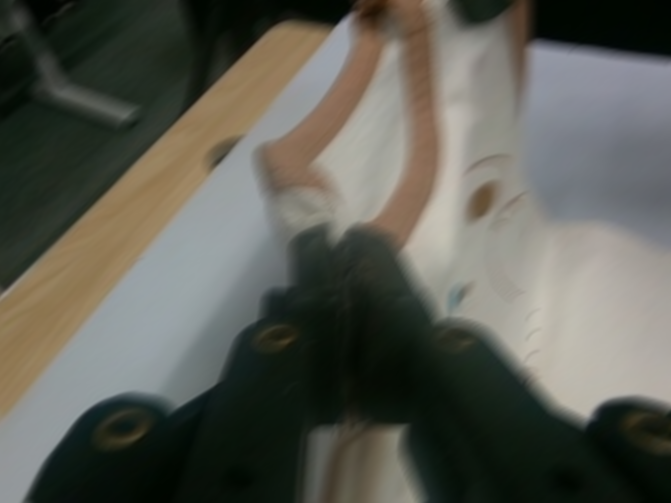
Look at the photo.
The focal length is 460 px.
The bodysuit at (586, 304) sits 30.3cm from the camera.
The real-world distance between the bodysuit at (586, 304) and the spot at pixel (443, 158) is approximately 18.7cm.
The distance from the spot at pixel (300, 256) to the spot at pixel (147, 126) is 156.0cm.
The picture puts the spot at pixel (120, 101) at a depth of 156.0cm.
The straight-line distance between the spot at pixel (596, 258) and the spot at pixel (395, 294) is 29.0cm.
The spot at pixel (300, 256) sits 9.8cm from the camera.
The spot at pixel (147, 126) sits 146.8cm from the camera.
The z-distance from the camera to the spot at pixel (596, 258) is 32.4cm.
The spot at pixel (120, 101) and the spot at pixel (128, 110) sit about 13.4cm from each other.
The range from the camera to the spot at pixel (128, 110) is 146.7cm.
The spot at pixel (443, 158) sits 17.5cm from the camera.
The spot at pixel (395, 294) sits 8.5cm from the camera.
